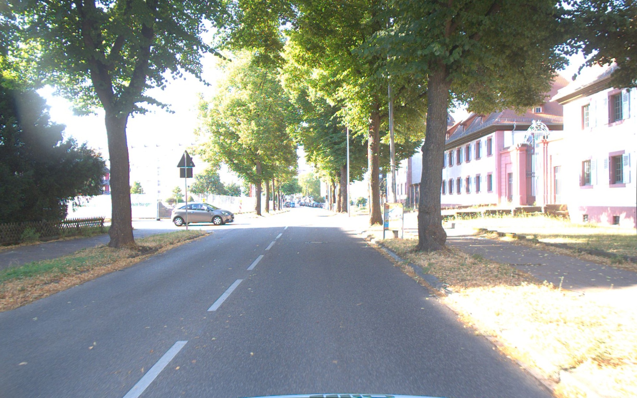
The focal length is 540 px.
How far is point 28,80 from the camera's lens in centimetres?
1698

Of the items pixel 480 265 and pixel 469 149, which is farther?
pixel 469 149

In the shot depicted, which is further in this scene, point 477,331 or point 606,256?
point 606,256

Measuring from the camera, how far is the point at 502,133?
44.0 meters

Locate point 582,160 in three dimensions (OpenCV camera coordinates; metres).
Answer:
(14.74, -1.93, 30.47)

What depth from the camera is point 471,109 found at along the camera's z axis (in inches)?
776

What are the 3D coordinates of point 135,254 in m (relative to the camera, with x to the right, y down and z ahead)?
(-5.20, 1.56, 14.81)

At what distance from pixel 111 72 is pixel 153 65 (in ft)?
3.77

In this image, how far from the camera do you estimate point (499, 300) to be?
722 cm

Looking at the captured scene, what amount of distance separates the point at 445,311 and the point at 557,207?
27637 millimetres

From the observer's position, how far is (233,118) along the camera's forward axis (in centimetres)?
4871

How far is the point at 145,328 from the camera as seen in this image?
6550 mm

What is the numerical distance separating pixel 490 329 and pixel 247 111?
43020 mm

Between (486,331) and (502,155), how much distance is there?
40233 mm

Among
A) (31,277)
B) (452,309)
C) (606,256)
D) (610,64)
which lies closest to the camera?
(452,309)

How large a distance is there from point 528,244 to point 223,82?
37918 millimetres

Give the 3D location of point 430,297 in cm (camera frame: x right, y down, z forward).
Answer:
(165, 149, 824)

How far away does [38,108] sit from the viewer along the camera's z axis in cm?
2124

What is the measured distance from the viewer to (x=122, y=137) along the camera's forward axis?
50.5 feet

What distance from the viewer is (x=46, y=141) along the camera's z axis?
812 inches

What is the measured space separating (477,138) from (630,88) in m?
36.9

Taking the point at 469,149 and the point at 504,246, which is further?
the point at 469,149

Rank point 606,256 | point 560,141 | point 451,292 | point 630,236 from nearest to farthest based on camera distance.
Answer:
point 451,292, point 606,256, point 630,236, point 560,141
